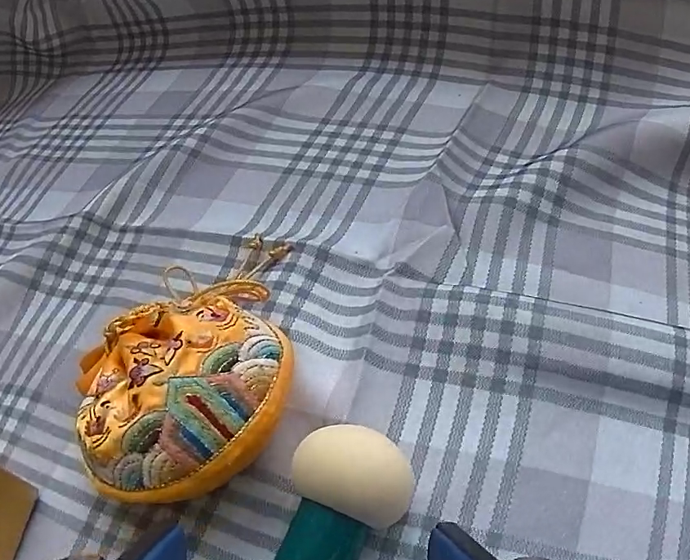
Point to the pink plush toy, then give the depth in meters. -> Not in the image.
camera to the mushroom-shaped sponge distance pls
Round it. -> 0.17 metres.
